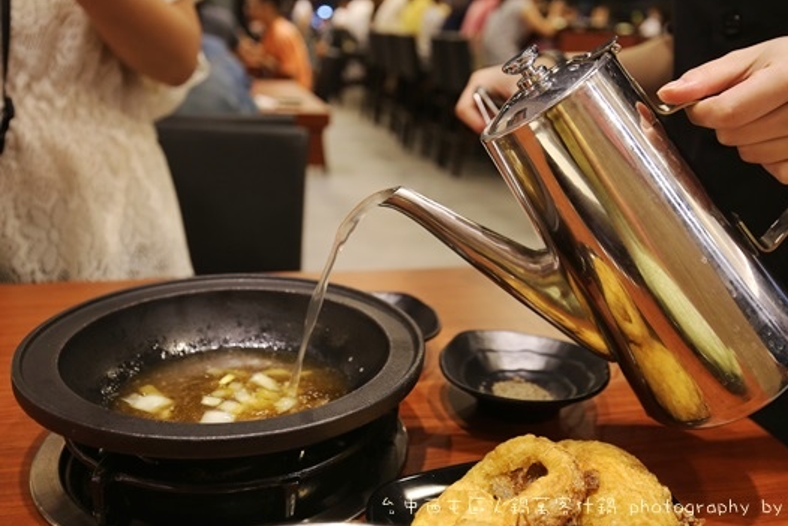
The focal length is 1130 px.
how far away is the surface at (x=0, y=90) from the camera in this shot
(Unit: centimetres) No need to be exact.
92 cm.

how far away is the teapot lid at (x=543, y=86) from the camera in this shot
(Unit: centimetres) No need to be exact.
61 cm.

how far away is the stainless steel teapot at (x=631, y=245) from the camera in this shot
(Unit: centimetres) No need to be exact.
60 cm.

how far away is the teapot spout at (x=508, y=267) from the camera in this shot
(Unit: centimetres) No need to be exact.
65 cm.

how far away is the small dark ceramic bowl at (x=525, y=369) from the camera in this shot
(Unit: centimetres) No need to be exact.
76 cm.

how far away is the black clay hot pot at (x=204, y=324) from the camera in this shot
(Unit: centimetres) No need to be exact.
74 cm.

